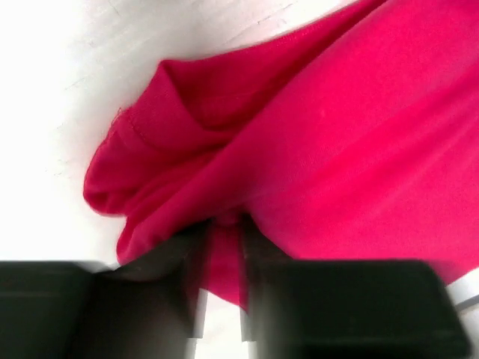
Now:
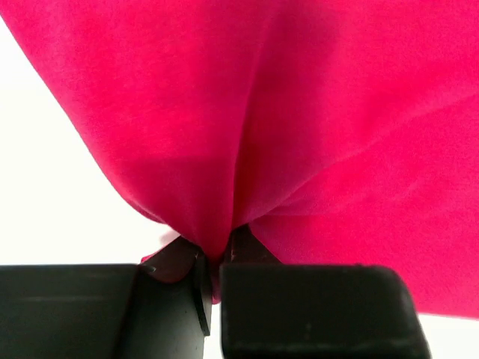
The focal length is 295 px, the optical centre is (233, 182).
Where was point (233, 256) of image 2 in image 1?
on the gripper
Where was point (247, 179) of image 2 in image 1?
moved
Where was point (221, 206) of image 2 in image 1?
moved
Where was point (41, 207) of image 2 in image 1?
out of view
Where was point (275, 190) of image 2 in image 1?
moved
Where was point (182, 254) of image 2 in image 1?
on the gripper
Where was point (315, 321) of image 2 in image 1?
on the gripper
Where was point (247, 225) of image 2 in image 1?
on the gripper
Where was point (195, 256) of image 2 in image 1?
on the gripper
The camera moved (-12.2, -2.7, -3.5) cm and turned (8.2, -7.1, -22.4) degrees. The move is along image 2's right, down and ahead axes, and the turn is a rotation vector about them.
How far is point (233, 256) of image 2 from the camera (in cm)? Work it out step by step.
In image 1: it moves with the camera, so can't triangulate
Depth ≈ 8.5 cm
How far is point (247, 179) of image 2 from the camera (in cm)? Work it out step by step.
In image 1: it moved, so can't triangulate
Depth ≈ 11.6 cm
